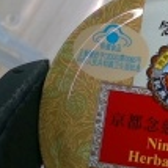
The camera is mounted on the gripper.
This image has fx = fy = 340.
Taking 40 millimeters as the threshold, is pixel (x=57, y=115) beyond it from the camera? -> yes
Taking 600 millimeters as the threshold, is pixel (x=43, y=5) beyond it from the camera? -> no
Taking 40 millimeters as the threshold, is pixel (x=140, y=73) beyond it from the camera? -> yes
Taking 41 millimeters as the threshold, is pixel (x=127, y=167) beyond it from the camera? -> yes
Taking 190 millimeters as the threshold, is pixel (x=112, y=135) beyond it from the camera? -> no
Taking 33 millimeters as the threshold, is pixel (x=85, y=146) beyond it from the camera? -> yes
